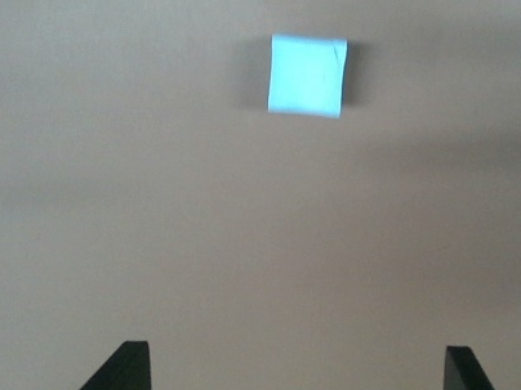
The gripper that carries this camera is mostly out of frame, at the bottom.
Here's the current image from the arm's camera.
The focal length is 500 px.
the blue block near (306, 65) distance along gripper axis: 26 centimetres.
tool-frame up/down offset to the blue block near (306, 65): Up by 14 centimetres.
